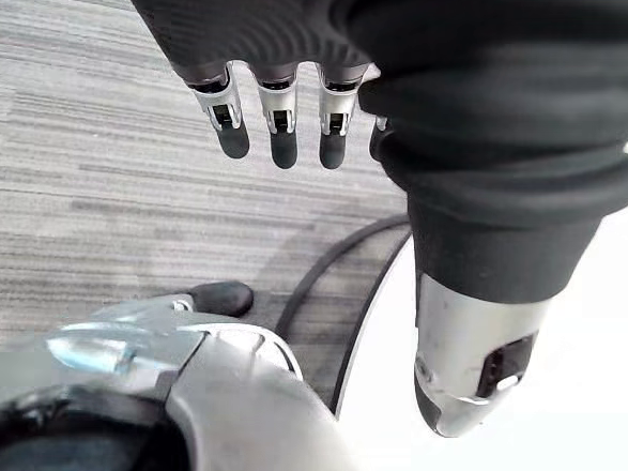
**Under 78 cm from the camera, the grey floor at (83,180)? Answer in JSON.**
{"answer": true}

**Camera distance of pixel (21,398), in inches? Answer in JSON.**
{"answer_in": 6.2}

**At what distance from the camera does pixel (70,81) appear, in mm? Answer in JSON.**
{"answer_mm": 554}

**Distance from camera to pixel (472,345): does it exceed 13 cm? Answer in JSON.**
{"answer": false}

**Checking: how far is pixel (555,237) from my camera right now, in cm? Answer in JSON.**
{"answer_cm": 5.4}

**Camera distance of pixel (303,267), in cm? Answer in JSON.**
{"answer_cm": 57.5}

